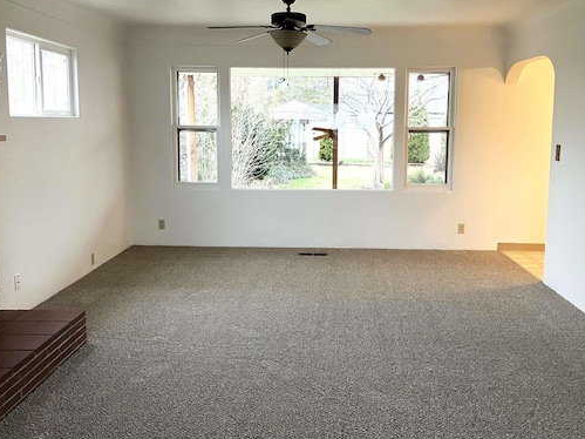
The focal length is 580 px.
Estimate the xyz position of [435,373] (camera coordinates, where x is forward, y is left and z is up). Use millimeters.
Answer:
(3469, -849, -914)

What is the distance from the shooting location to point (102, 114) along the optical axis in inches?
239

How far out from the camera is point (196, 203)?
6.99 meters

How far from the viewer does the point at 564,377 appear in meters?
3.41

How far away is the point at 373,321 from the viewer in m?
4.40

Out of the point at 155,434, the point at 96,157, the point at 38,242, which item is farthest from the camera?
the point at 96,157

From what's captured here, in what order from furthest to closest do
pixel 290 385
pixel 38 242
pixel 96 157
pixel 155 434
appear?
1. pixel 96 157
2. pixel 38 242
3. pixel 290 385
4. pixel 155 434

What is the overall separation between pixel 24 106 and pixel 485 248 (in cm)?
509

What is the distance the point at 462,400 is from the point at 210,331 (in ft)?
6.07

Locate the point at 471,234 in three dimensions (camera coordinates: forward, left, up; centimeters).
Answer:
(685, -211, -17)

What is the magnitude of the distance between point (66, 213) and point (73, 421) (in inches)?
108

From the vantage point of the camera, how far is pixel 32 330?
3592mm

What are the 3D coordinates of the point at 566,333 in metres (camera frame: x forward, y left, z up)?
(4.13, -1.95, -0.81)

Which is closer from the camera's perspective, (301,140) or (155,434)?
(155,434)

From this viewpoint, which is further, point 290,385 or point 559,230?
point 559,230

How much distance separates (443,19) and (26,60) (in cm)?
390

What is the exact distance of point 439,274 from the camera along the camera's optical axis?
5.80 meters

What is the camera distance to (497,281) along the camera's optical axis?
555cm

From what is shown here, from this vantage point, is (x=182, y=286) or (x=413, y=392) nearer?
(x=413, y=392)

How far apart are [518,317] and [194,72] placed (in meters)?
4.50

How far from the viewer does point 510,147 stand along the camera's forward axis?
6.64 m

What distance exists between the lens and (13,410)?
3026 millimetres

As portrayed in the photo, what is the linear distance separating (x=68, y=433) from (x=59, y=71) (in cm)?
349
